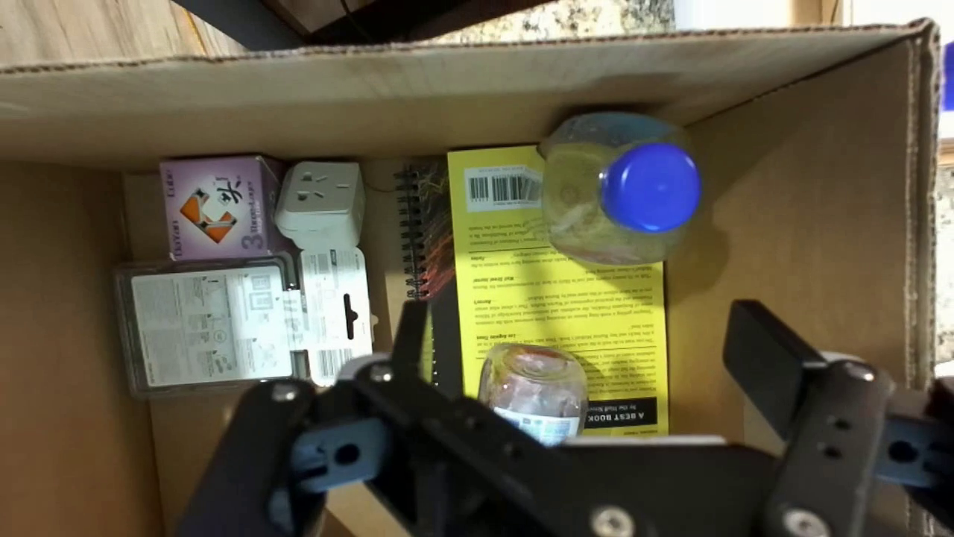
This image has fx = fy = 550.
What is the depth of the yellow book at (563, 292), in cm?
36.9
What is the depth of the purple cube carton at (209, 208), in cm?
32.3
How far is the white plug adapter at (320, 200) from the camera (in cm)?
36.5
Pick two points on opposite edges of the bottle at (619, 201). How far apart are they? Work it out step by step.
Physical span: about 6.1 cm
Edge pixels: (619, 112), (619, 264)
Span in the image = 264 - 112 = 152 px
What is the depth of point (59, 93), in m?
0.162
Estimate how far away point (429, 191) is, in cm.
38.8
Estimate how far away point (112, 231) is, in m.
0.383
